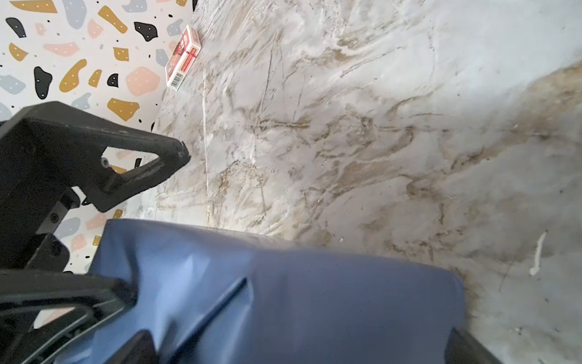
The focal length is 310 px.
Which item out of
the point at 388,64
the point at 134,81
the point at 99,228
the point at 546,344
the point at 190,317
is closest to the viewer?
the point at 190,317

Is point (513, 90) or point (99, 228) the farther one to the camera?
point (99, 228)

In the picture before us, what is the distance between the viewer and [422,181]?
182 mm

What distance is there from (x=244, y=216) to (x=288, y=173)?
0.07m

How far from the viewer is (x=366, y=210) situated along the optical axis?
20.7 cm

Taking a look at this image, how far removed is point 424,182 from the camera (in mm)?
181

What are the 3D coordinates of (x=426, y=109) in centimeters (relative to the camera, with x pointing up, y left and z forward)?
(4.2, -8.4, 19.0)

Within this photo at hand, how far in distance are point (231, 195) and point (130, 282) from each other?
213 millimetres

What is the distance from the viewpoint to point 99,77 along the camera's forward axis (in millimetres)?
598

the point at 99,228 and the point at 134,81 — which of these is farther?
the point at 99,228

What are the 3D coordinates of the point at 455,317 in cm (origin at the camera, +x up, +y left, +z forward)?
(-5.8, -7.6, 14.4)

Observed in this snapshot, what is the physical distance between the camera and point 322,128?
25.5 cm

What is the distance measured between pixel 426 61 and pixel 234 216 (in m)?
0.22

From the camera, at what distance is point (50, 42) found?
1.789 feet

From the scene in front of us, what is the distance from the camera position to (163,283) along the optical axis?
106 mm

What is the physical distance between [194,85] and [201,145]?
12.3cm

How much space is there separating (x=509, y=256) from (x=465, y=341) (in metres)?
0.08

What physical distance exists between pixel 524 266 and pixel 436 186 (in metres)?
0.05

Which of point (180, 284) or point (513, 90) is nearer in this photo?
point (180, 284)

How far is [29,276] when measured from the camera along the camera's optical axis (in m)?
0.11

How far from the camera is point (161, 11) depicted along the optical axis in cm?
61.9

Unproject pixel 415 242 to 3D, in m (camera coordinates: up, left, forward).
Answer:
(-0.032, -0.071, 0.178)

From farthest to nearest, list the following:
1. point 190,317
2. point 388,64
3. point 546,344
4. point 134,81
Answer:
1. point 134,81
2. point 388,64
3. point 546,344
4. point 190,317
